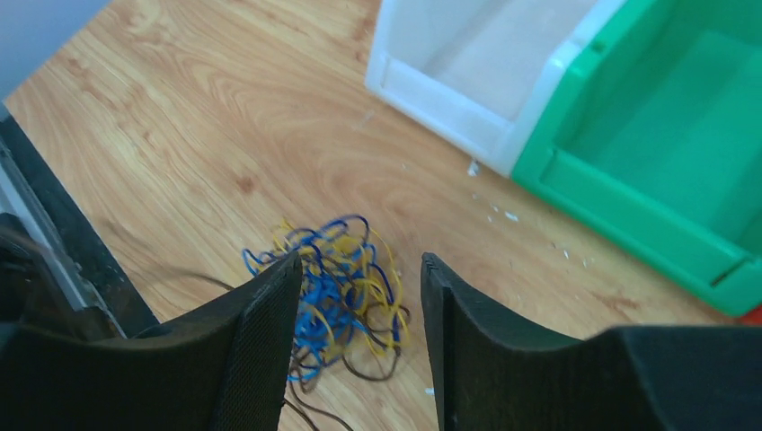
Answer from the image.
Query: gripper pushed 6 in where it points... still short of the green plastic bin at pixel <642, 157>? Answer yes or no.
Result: no
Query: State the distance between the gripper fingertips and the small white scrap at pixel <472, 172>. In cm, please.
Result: That's about 13.9 cm.
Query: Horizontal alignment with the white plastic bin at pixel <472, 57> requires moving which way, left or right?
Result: The answer is right.
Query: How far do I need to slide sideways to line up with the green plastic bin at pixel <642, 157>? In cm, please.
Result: Just about 16.7 cm right.
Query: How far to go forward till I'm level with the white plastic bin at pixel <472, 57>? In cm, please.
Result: 19.7 cm along the approach axis.
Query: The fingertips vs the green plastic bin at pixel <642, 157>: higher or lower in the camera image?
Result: The fingertips are lower in the camera image.
